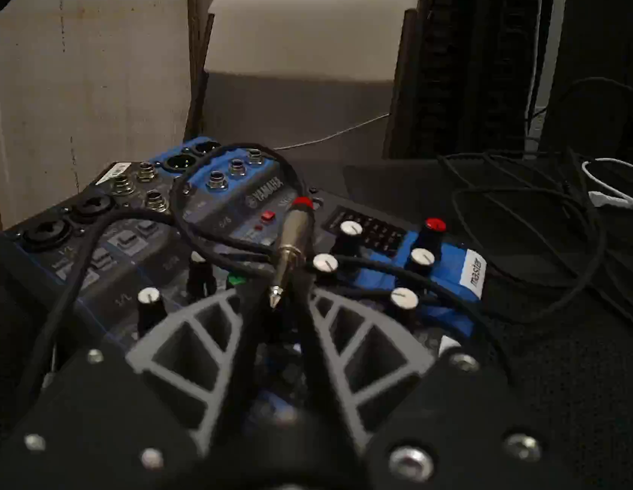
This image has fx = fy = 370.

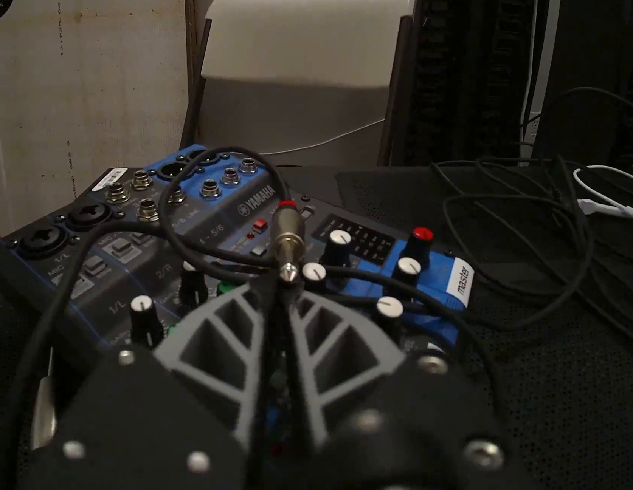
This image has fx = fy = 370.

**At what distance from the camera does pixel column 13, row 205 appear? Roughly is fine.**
91 cm.

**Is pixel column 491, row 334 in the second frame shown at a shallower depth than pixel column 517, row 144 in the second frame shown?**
Yep.

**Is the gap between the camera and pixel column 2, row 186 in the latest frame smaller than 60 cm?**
Nope.

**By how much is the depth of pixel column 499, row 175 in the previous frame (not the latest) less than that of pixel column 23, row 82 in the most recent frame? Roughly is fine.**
47 cm.

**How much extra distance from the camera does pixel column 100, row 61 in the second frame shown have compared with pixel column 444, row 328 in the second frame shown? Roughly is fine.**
65 cm.

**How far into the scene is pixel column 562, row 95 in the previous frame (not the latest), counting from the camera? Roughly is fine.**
44 cm.

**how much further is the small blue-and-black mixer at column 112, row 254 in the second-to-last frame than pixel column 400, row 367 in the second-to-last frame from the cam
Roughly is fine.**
6 cm.

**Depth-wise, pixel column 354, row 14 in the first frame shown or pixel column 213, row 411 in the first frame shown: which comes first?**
Pixel column 213, row 411 in the first frame shown.

